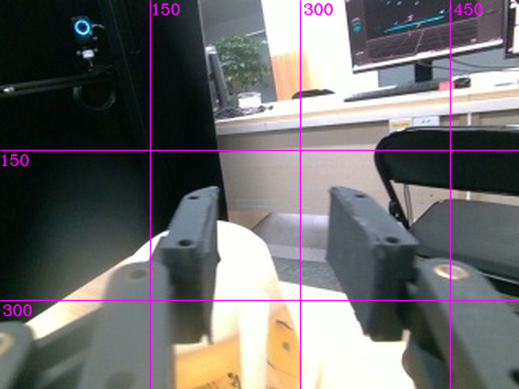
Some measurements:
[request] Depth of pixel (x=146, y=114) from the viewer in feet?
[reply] 5.3ft
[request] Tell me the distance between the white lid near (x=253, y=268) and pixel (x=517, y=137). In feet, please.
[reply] 2.3ft
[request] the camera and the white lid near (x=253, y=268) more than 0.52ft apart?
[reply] yes
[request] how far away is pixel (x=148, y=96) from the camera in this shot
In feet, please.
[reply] 5.3ft
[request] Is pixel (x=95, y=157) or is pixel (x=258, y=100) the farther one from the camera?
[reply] pixel (x=258, y=100)
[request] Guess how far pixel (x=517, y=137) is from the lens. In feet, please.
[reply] 2.2ft
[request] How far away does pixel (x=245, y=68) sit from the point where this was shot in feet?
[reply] 11.8ft
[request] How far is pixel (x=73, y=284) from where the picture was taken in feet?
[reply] 4.7ft
